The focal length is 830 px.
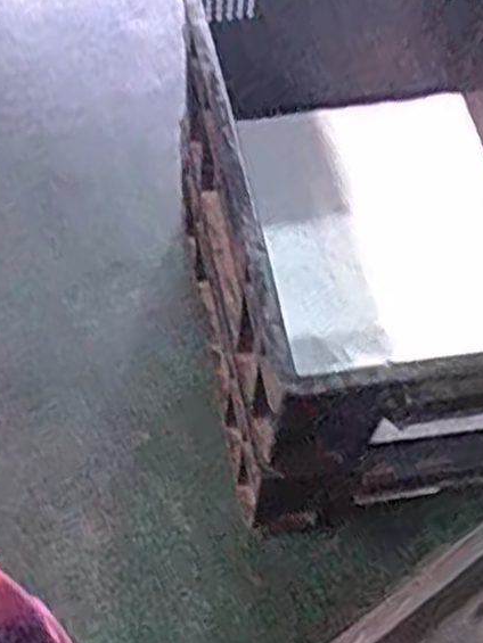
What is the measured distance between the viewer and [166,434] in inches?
26.06

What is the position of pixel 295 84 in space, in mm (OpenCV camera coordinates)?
(39, -178, 693)

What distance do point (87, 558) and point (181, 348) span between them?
19.5cm

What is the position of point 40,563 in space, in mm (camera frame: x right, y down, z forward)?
(-150, 180, 588)

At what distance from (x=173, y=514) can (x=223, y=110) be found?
0.288 meters

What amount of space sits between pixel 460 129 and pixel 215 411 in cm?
30.1

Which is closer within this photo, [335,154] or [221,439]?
[221,439]

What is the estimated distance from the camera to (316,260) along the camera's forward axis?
0.624m

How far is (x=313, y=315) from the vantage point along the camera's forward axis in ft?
1.981

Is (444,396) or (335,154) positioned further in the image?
(335,154)

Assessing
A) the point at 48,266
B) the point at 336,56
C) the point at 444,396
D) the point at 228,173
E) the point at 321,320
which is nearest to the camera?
the point at 444,396

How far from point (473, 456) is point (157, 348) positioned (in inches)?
10.93

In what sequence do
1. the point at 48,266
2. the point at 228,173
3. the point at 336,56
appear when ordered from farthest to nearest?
the point at 48,266 → the point at 336,56 → the point at 228,173

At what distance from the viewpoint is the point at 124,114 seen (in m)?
0.861

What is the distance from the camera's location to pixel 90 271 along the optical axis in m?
0.753

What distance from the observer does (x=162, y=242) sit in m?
0.774

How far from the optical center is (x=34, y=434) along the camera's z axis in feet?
2.152

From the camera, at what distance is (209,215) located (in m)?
0.646

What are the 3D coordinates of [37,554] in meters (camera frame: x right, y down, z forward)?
(-0.154, 0.174, 0.594)

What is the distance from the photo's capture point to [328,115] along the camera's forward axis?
2.356ft

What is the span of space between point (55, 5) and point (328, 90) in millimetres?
408

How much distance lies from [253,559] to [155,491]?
0.095 metres

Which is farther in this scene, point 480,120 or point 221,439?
point 480,120
